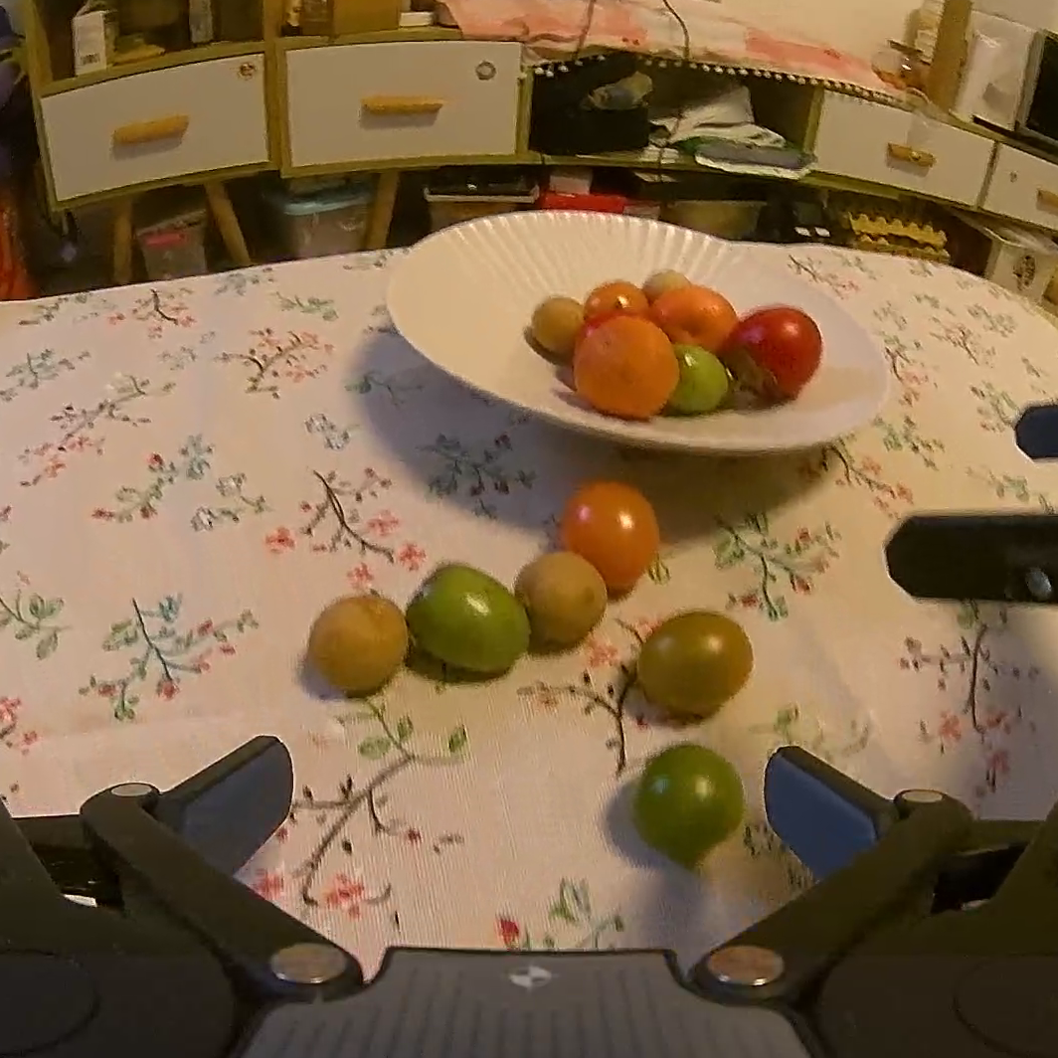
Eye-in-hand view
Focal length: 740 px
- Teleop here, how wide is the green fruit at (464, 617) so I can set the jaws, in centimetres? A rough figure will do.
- about 3 centimetres
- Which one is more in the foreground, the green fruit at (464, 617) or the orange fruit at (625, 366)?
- the green fruit
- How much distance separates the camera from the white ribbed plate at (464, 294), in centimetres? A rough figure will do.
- about 30 centimetres
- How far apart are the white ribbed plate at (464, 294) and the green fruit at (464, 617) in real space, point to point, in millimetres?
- about 172 millimetres
